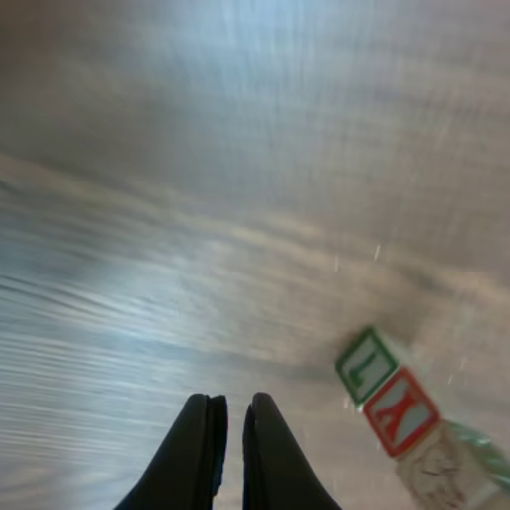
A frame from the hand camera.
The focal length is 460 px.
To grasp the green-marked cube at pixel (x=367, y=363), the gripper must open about 2.9 centimetres.
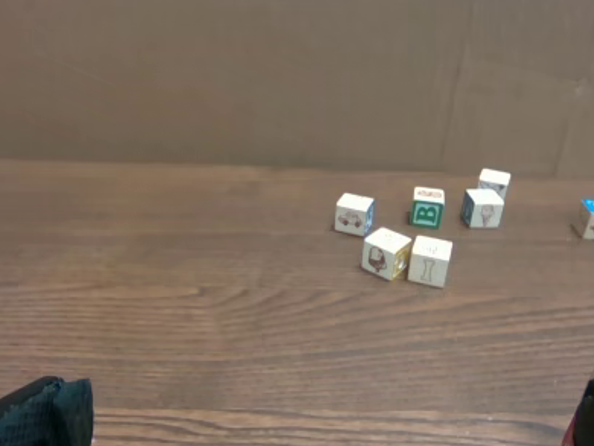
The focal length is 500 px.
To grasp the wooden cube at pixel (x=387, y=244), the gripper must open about 3.7 centimetres.
